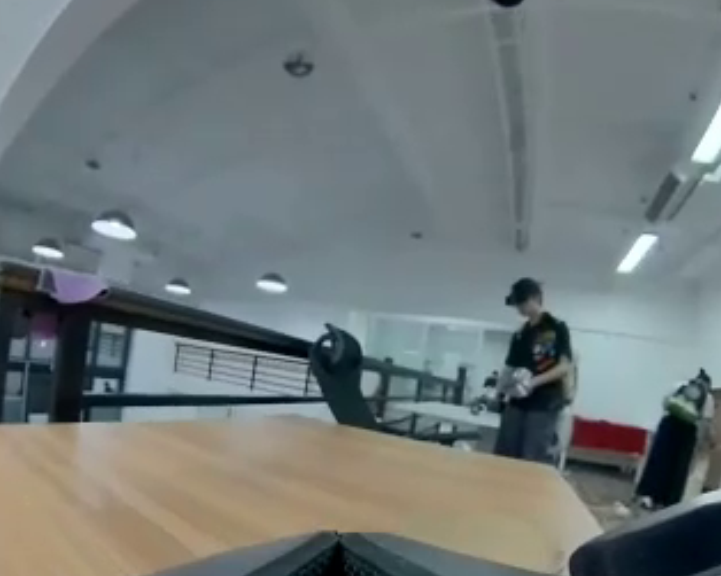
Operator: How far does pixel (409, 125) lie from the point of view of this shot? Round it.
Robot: 357cm
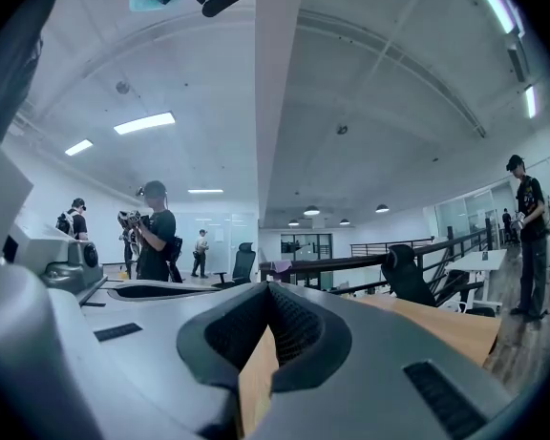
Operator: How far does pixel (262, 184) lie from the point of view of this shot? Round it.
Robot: 246cm
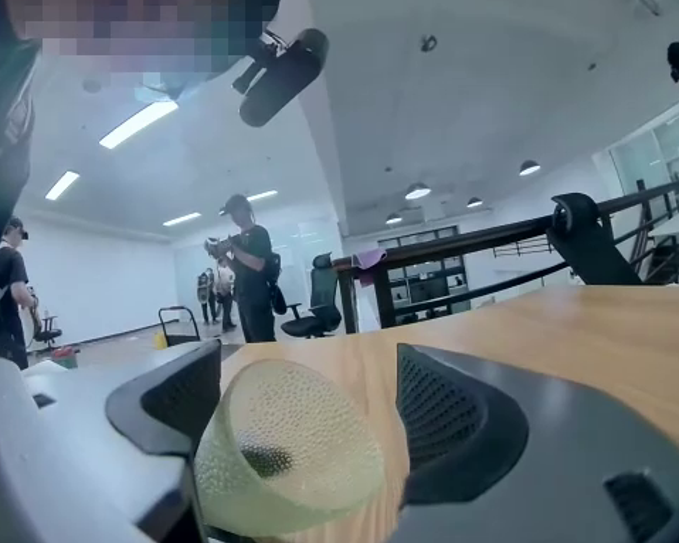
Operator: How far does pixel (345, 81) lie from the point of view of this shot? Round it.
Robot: 228cm
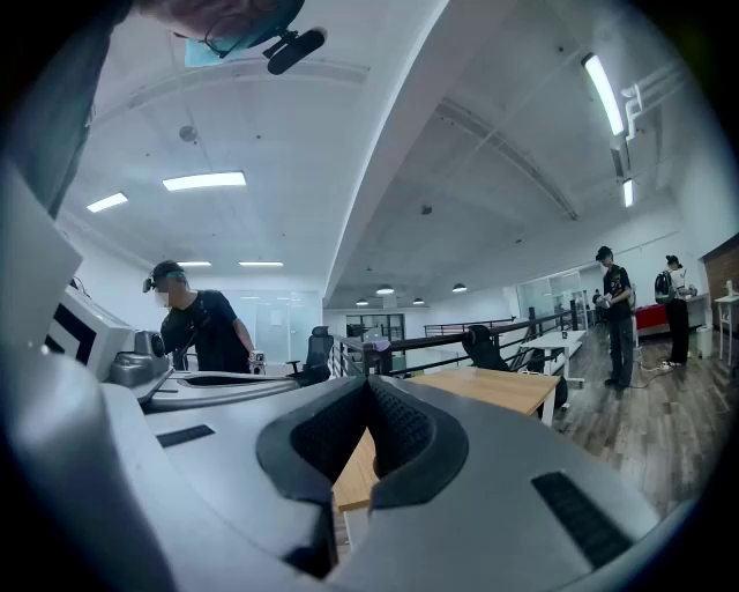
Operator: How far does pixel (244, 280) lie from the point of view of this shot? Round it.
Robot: 505cm
